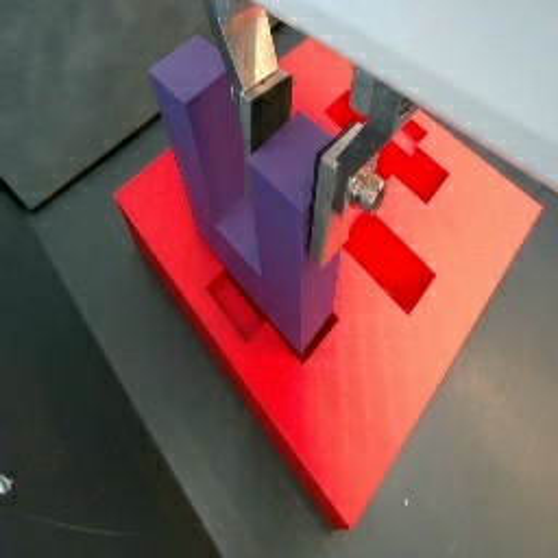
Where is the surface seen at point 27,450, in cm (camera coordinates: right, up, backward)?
(-10.6, -5.5, -14.6)

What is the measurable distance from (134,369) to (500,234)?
27.9cm

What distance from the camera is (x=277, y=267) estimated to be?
16.8 centimetres

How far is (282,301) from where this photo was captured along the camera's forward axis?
0.186 meters

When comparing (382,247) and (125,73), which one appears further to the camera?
(125,73)

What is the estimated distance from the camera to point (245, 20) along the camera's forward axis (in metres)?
0.121

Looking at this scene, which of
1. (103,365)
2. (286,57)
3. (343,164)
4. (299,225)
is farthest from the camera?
(286,57)

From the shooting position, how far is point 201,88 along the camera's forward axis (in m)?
0.160

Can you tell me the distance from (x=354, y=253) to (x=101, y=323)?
20.9 cm

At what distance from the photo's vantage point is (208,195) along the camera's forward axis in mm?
196

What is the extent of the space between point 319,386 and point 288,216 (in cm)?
9.5

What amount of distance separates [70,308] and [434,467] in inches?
11.15

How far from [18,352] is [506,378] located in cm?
32.5

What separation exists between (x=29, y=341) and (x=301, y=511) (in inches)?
7.22

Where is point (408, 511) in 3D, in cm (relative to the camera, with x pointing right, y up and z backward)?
(9.0, -11.4, -22.3)

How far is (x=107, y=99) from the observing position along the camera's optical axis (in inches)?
12.96

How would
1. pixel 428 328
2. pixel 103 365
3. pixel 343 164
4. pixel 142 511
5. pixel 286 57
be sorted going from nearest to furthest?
pixel 343 164 → pixel 142 511 → pixel 428 328 → pixel 103 365 → pixel 286 57

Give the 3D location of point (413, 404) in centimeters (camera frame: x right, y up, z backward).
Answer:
(8.2, -5.4, -19.8)

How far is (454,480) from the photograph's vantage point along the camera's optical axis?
231 millimetres

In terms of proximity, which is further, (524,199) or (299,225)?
(524,199)

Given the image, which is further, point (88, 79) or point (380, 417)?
point (88, 79)

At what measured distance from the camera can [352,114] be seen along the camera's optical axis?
31.2cm

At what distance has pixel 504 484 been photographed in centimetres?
23.0
